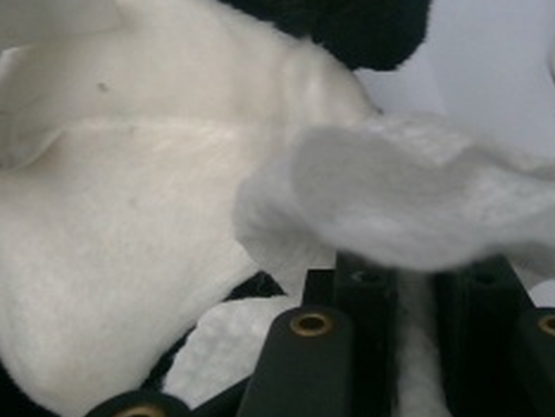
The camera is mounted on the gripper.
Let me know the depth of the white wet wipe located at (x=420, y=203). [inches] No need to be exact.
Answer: 4
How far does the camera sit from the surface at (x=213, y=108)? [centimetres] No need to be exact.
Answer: 15
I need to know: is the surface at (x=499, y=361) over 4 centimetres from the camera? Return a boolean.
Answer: true
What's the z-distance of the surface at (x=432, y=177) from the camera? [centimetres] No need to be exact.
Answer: 10
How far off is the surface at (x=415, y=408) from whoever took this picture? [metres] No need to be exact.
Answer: 0.08
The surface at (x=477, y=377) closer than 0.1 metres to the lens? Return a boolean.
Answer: true
